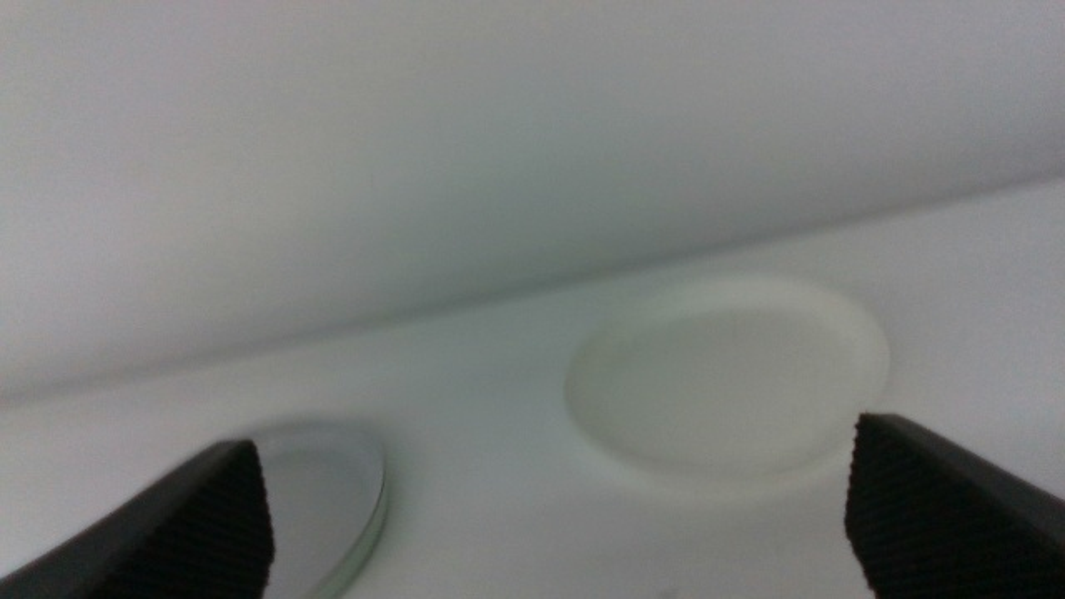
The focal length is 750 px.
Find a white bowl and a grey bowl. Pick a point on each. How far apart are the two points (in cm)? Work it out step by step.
White bowl: pixel (729, 386), depth ≈ 45.6 cm
Grey bowl: pixel (320, 488), depth ≈ 45.3 cm
Difference across the image ≈ 25.4 cm
Depth difference = 45.6 - 45.3 = 0.3 cm
Distance = √(difference across the image² + depth difference²) = √(25.4² + 0.3²) = 25.4 cm
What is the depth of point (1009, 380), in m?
0.399
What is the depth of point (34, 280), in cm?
69.5
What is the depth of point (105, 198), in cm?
65.2
